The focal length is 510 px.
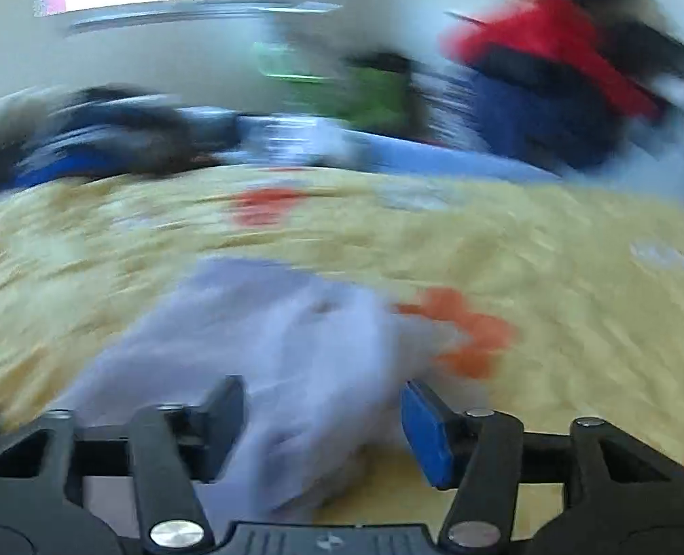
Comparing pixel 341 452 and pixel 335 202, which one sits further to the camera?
pixel 335 202

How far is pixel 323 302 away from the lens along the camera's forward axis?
310 mm

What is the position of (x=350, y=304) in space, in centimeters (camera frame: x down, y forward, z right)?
(1.6, 30.1, 0.5)

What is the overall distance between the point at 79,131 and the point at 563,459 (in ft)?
2.556

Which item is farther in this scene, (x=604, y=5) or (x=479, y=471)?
(x=604, y=5)

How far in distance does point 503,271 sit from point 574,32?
1209mm

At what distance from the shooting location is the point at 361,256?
17.16 inches

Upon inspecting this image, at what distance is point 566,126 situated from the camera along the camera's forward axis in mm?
1271

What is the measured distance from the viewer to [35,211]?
0.548 m

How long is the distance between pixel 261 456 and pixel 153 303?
220 millimetres

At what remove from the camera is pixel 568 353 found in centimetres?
29.3

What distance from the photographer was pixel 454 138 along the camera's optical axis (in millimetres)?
1486

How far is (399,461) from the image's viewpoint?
0.225 m

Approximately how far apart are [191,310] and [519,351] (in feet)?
0.687

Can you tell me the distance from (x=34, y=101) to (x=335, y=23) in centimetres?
187.2

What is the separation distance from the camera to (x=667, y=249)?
42.4 cm

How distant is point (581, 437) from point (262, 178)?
24.79 inches

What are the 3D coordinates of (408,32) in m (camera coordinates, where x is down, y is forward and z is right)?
(-1.275, 2.413, 0.354)

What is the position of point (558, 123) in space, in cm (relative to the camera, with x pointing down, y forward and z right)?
(-42.6, 127.2, 60.2)

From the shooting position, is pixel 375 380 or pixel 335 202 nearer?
pixel 375 380

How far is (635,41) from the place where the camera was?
124.5 cm

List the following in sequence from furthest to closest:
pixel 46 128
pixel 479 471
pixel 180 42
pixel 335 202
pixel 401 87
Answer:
pixel 401 87 > pixel 180 42 > pixel 46 128 > pixel 335 202 > pixel 479 471

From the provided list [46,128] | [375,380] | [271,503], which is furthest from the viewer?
[46,128]
